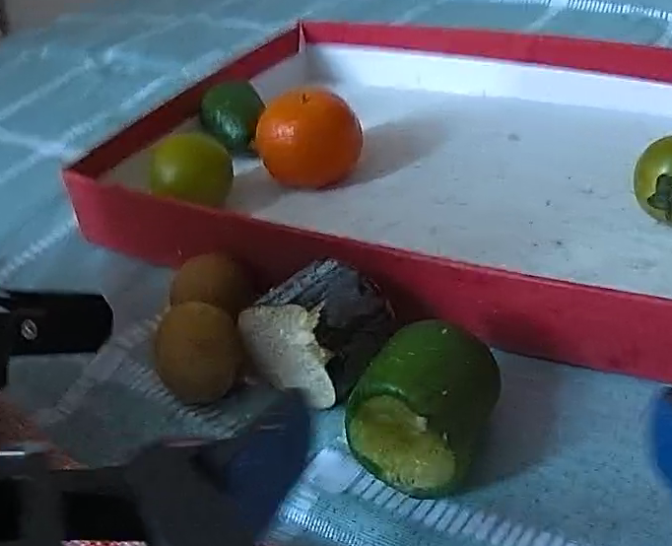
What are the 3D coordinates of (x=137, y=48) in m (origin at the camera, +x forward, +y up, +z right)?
(0.519, 0.162, -0.153)

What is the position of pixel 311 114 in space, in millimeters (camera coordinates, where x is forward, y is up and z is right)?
(291, 63, -11)

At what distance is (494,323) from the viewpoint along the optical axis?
20.7 cm

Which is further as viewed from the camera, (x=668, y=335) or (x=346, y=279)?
(x=346, y=279)

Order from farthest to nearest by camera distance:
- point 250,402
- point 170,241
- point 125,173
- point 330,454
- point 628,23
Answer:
point 628,23
point 125,173
point 170,241
point 250,402
point 330,454

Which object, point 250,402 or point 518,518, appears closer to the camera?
point 518,518

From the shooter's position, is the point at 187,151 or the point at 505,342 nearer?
the point at 505,342

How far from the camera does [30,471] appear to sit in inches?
3.52

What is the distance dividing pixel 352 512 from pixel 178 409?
2.57 inches

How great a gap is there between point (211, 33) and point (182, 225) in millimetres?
328

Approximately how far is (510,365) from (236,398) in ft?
0.265

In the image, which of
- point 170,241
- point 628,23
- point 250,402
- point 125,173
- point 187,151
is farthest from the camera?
point 628,23

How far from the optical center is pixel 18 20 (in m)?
1.188

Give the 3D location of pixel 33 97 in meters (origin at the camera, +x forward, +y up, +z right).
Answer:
(0.474, 0.116, -0.214)

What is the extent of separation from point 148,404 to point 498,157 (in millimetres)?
182

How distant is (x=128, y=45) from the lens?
0.533 metres

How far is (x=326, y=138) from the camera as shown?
0.956 feet

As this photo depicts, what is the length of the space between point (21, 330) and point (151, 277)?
0.082 metres

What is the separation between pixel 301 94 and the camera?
0.299m

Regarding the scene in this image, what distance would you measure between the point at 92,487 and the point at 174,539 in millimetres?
19

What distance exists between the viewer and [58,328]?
0.207 m

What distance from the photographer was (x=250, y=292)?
0.240 metres

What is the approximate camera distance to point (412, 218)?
0.918ft
